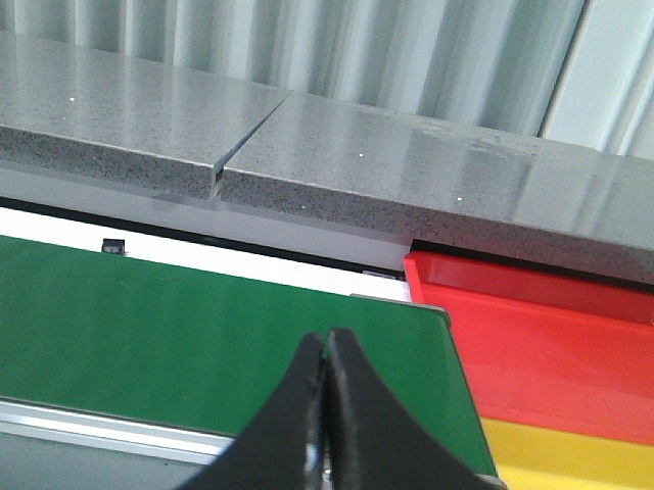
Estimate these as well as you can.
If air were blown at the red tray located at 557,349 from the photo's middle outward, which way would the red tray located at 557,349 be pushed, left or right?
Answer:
right
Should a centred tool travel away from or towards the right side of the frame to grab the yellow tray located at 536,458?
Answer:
towards
